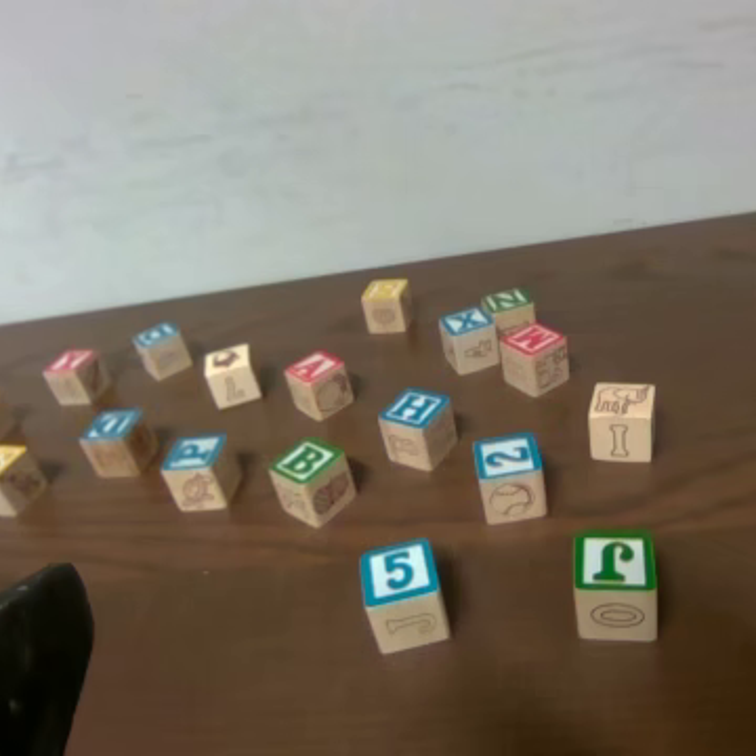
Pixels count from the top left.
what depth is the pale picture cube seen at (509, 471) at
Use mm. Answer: 318 millimeters
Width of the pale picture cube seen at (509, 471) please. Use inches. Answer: 1.2 inches
